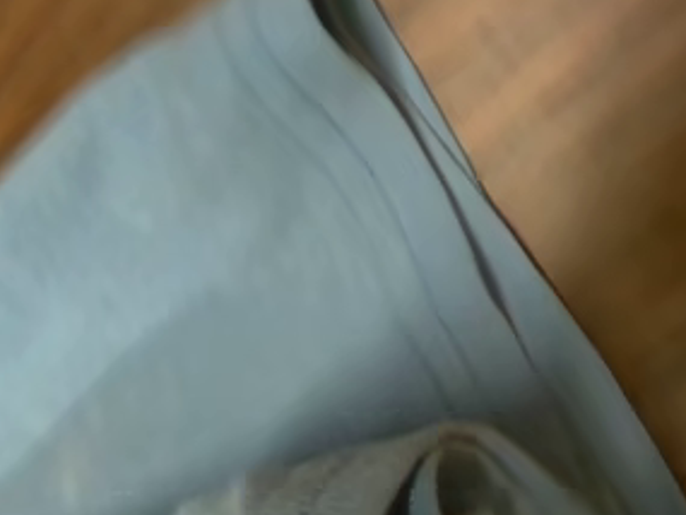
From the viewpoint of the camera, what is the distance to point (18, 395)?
16.5 centimetres

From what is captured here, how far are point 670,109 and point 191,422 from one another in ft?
0.334

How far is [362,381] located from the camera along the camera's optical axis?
0.459ft

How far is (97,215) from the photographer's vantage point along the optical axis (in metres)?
0.153

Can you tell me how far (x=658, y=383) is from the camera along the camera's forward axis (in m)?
0.125

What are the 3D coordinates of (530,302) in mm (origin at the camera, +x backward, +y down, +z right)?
(-129, 7, 31)

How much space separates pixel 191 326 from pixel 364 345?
0.113 ft

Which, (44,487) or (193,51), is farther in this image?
(44,487)

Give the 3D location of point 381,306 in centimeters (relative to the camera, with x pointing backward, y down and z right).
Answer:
(-13.6, 0.9, 0.7)

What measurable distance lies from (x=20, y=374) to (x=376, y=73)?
9.9 cm

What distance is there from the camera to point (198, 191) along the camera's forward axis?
14.5 cm

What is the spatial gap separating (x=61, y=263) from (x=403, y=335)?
0.072m

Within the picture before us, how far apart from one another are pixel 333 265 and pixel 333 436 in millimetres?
33

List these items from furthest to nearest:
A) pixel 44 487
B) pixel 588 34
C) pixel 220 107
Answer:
pixel 44 487 → pixel 220 107 → pixel 588 34

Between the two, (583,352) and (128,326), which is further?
(128,326)

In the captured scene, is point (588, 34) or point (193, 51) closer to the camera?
point (588, 34)

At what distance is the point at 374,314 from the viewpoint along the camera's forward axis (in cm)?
13.7

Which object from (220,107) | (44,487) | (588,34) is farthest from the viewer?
(44,487)

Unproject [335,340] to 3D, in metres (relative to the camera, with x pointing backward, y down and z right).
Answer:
(-0.140, 0.015, -0.001)

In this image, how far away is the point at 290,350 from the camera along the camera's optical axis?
0.143m

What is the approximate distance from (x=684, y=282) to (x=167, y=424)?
3.88 inches

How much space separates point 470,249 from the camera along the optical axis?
130mm

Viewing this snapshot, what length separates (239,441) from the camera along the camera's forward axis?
0.151m
